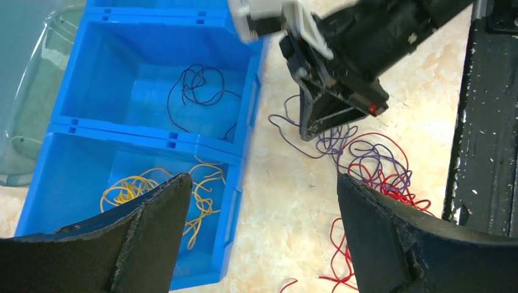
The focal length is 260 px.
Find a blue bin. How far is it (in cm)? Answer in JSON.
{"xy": [135, 51], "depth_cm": 41.2}
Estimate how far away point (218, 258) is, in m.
0.314
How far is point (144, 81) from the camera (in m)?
0.442
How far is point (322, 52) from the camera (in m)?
0.188
